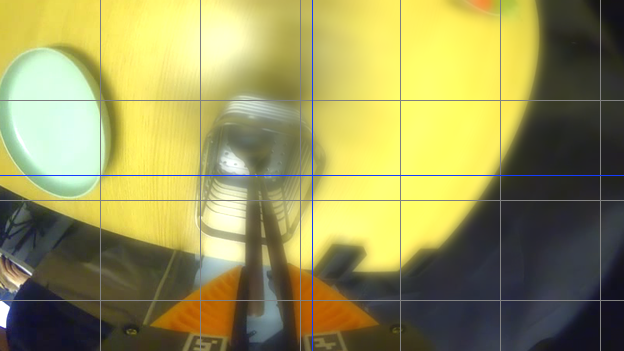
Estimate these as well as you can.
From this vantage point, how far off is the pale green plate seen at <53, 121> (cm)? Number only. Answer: 17.6
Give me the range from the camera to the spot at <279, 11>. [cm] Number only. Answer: 17.9
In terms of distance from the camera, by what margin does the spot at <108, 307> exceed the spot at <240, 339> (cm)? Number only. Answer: 16.2
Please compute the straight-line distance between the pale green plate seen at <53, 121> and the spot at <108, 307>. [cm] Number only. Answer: 30.9
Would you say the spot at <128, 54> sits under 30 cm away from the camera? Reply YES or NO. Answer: YES
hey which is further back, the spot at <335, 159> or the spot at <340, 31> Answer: spot at <335, 159>
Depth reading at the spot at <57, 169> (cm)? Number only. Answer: 20.7
